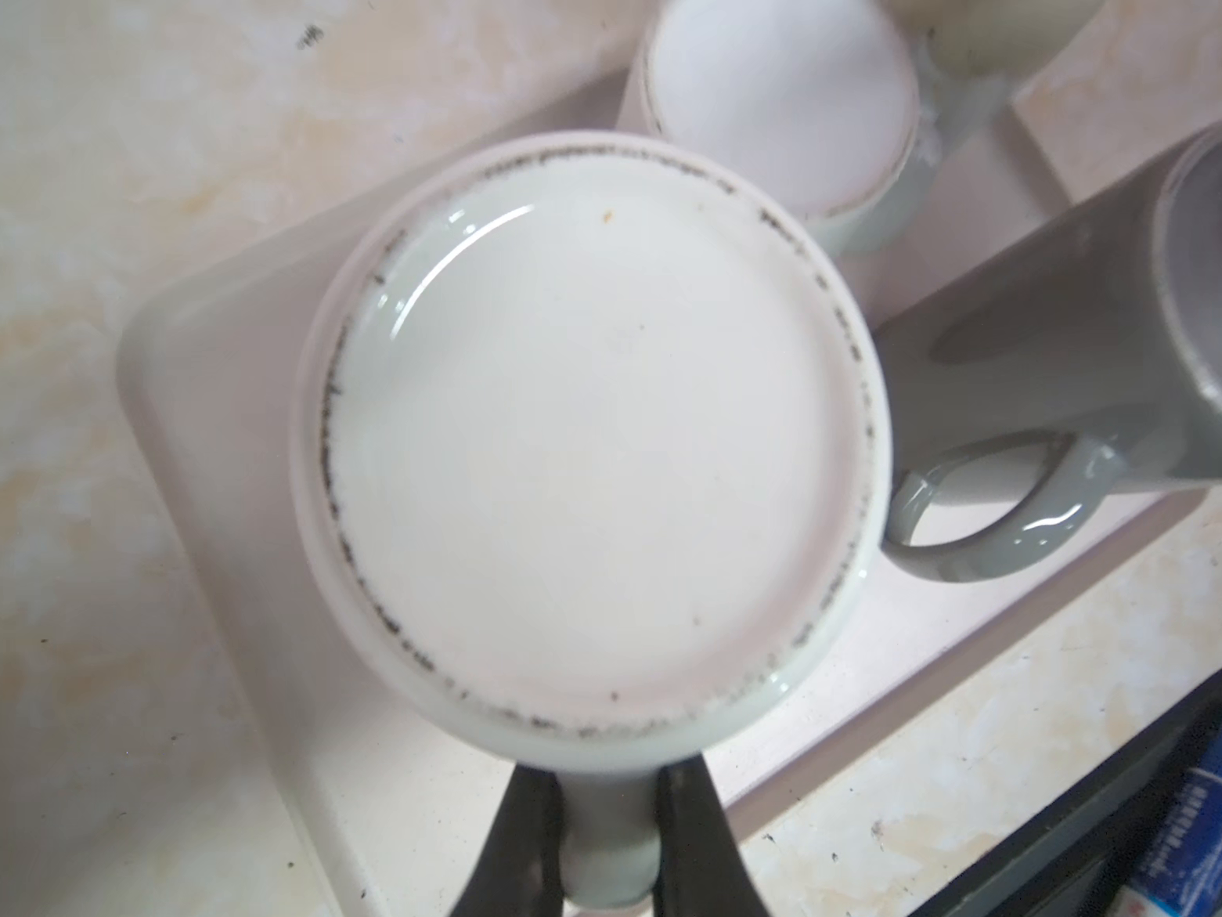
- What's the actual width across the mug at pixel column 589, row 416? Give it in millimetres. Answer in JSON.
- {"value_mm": 75}
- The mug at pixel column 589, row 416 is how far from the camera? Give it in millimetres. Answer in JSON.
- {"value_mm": 69}
